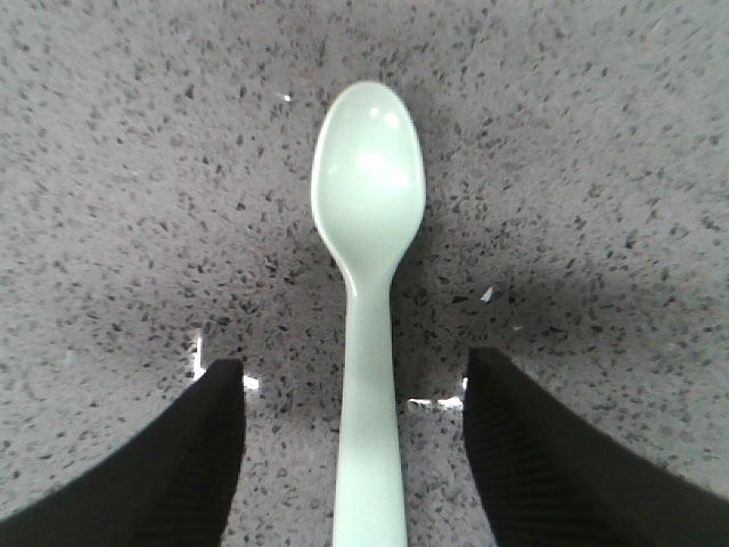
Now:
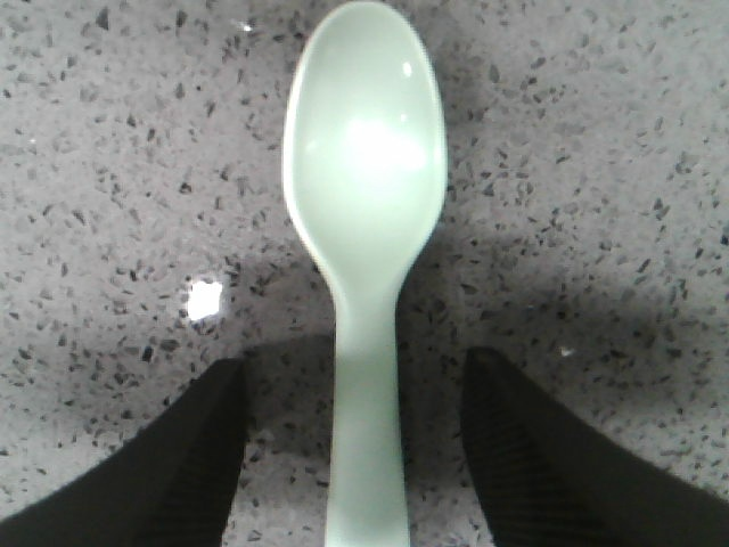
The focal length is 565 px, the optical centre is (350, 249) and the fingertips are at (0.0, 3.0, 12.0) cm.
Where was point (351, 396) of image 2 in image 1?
[356, 365]
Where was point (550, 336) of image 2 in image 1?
[504, 316]
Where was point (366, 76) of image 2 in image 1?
[368, 130]
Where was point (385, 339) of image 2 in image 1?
[382, 314]
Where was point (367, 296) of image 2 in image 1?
[369, 282]
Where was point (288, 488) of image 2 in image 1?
[309, 433]
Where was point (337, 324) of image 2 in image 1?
[348, 303]
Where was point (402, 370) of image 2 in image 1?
[395, 342]
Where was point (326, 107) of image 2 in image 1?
[341, 150]
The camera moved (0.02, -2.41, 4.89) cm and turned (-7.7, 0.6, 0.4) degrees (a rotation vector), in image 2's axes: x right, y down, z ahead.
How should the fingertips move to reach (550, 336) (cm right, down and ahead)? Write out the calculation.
Same point in image 1: (504, 316)
Lens distortion: small
With the camera's turn undone = (504, 316) rotated by (7.7, -0.6, -0.4) degrees = (497, 239)
Shift in y = 239 − 336 = -97 px
Pixels from centre = 239 − 249 = -10 px
Depth = (focal length × move down − pixels from centre × move ahead) ÷ shift = (565 × (-2.41) − (-10) × 4.89) ÷ (-97) = (-1361.65 − (-48.9)) ÷ (-97) = -1312.75 ÷ (-97) = 13.5 cm
Right of the camera = (x − centre x) × depth ÷ focal length = (550 − 350) × 13.5 ÷ 565 = 4.8 cm
Down from the camera = (y − centre y) × depth ÷ focal length = (336 − 249) × 13.5 ÷ 565 = 2.1 cm
Offset = (right, down, depth) − fingertips = (4.8, 2.1, 13.5) − (0.0, 3.0, 12.0) = (4.8, -0.9, 1.5) cm
Would the fingertips close on that exact spot? no
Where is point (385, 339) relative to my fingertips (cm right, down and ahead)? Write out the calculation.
Same point in image 1: (382, 314)
Lens distortion: small
With the camera's turn undone = (382, 314) rotated by (7.7, -0.6, -0.4) degrees = (376, 238)
Shift in y = 238 − 339 = -101 px
Pixels from centre = 238 − 249 = -11 px
Depth = (focal length × move down − pixels from centre × move ahead) ÷ shift = (565 × (-2.41) − (-11) × 4.89) ÷ (-101) = (-1361.65 − (-53.79)) ÷ (-101) = -1307.86 ÷ (-101) = 12.9 cm
Right of the camera = (x − centre x) × depth ÷ focal length = (385 − 350) × 12.9 ÷ 565 = 0.8 cm
Down from the camera = (y − centre y) × depth ÷ focal length = (339 − 249) × 12.9 ÷ 565 = 2.1 cm
Offset = (right, down, depth) − fingertips = (0.8, 2.1, 12.9) − (0.0, 3.0, 12.0) = (0.8, -0.9, 0.9) cm
Would the fingertips close on that exact spot? maybe
